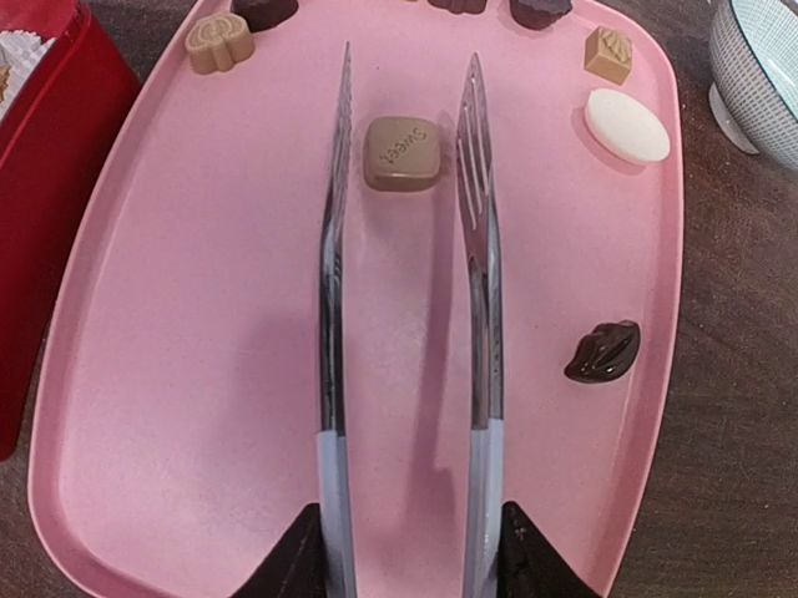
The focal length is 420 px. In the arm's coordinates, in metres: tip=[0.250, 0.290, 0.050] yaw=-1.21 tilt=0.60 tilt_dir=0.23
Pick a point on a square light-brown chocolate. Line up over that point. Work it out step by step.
Square light-brown chocolate: pixel (403, 143)
Going straight down, the gripper lands at: (401, 483)
Offset right in the picture: about 0.002 m
Offset up in the picture: about 0.113 m
Picture right, in the arm's axes = (cos(yaw), sin(yaw)) = (cos(-1.21), sin(-1.21)) = (0.353, -0.936)
Picture up, in the arm's axes = (-sin(yaw), cos(yaw)) = (0.936, 0.353)
Move = offset right * picture right + offset up * picture up = 0.002 * (0.353, -0.936) + 0.113 * (0.936, 0.353) = (0.106, 0.038) m
Target = tip + move = (0.250, 0.290) + (0.106, 0.038) = (0.356, 0.328) m
Length of the move = sqrt(0.106^2 + 0.038^2) = 0.113 m
Lined up before moving (within 0.02 m)? 0.113 >= 0.02, so no
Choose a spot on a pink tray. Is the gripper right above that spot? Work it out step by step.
Pink tray: pixel (172, 467)
Going straight down, the gripper lands at: (401, 483)
Offset right in the picture: about -0.078 m
Offset up in the picture: about 0.002 m
Picture right, in the arm's axes = (cos(yaw), sin(yaw)) = (cos(-1.21), sin(-1.21)) = (0.353, -0.936)
Picture up, in the arm's axes = (-sin(yaw), cos(yaw)) = (0.936, 0.353)
Move = offset right * picture right + offset up * picture up = -0.078 * (0.353, -0.936) + 0.002 * (0.936, 0.353) = (-0.026, 0.074) m
Target = tip + move = (0.250, 0.290) + (-0.026, 0.074) = (0.224, 0.364) m
Length of the move = sqrt((-0.026)^2 + 0.074^2) = 0.078 m
Lined up (within 0.02 m)? 0.078 >= 0.02, so no
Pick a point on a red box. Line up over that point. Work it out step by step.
Red box: pixel (59, 130)
Going straight down, the gripper lands at: (401, 483)
Offset right in the picture: about -0.116 m
Offset up in the picture: about 0.111 m
Picture right, in the arm's axes = (cos(yaw), sin(yaw)) = (cos(-1.21), sin(-1.21)) = (0.353, -0.936)
Picture up, in the arm's axes = (-sin(yaw), cos(yaw)) = (0.936, 0.353)
Move = offset right * picture right + offset up * picture up = -0.116 * (0.353, -0.936) + 0.111 * (0.936, 0.353) = (0.063, 0.148) m
Target = tip + move = (0.250, 0.290) + (0.063, 0.148) = (0.313, 0.438) m
Length of the move = sqrt(0.063^2 + 0.148^2) = 0.161 m
Lined up before moving (within 0.02 m)? 0.161 >= 0.02, so no
